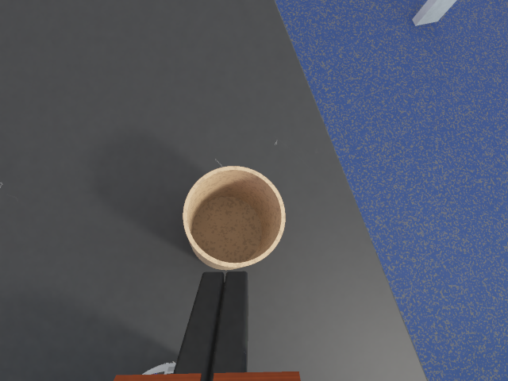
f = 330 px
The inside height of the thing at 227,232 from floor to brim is 68 mm.
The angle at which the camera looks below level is 73°.
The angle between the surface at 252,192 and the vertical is 0°.
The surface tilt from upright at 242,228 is 90°.
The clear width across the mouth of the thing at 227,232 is 54 mm.
